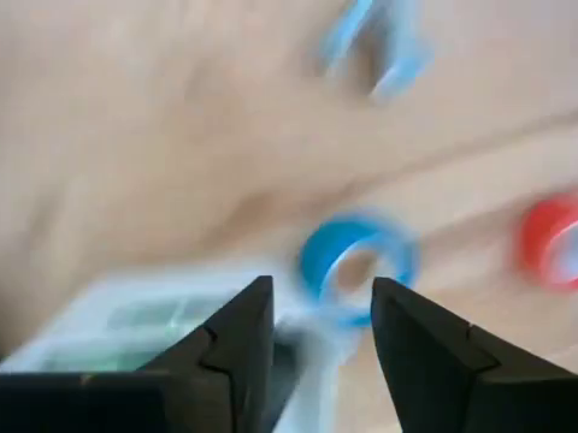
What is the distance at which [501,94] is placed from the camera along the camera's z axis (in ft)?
0.756

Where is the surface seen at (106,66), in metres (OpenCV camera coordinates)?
(-0.088, -0.072, 0.187)

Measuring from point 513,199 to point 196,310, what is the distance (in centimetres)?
21.3

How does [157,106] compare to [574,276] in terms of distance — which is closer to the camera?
[157,106]

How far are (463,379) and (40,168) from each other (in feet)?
0.685

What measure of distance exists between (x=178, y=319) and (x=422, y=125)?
0.182 meters

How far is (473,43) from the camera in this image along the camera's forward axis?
0.218 meters

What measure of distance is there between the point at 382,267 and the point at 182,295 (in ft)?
0.388

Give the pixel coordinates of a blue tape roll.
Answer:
[354, 260]

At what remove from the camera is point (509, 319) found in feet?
0.933

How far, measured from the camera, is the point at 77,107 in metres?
0.189

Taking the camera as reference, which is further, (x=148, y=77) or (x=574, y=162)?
(x=574, y=162)

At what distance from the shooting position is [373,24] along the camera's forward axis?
204mm

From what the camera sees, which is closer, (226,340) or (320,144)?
(226,340)

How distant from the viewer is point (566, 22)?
0.738ft

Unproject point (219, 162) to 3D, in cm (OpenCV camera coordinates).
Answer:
(-3.8, -2.9, 21.1)

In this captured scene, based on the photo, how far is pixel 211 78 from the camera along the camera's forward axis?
0.648 ft

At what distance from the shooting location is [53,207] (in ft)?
0.659
